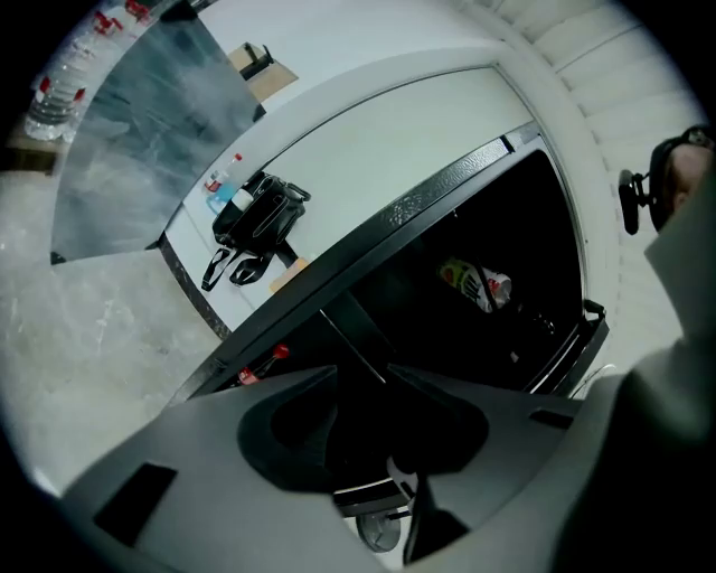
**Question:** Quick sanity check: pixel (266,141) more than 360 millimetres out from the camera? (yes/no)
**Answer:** yes

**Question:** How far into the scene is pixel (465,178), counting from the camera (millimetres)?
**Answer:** 121

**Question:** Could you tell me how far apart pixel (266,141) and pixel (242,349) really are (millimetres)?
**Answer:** 863

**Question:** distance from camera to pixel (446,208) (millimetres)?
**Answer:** 125

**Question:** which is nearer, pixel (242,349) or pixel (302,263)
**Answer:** pixel (242,349)

